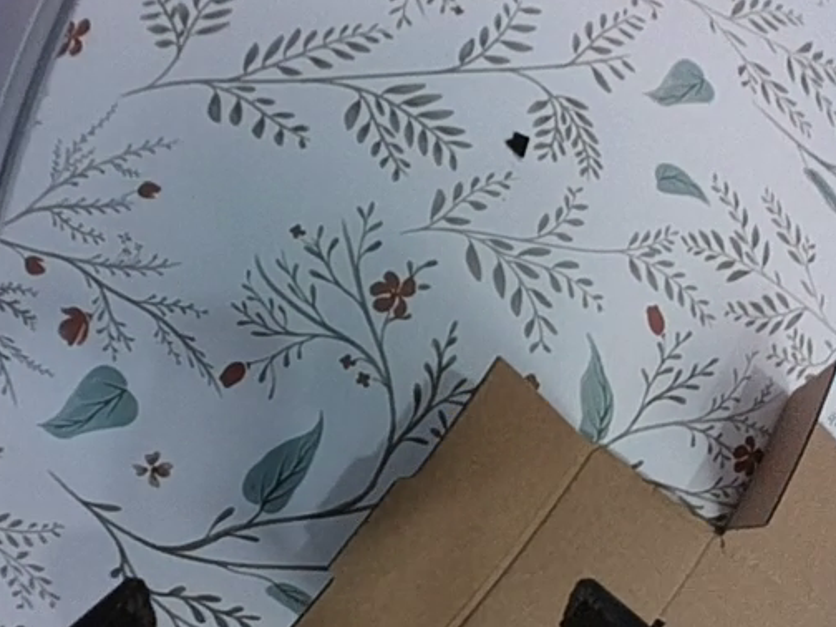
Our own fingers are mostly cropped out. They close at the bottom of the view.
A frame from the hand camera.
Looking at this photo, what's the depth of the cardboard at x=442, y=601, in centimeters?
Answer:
About 14.7cm.
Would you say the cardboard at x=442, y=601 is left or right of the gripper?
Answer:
Right!
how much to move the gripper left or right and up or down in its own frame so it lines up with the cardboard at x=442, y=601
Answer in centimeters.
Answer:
Right: 2.3cm / down: 4.6cm.
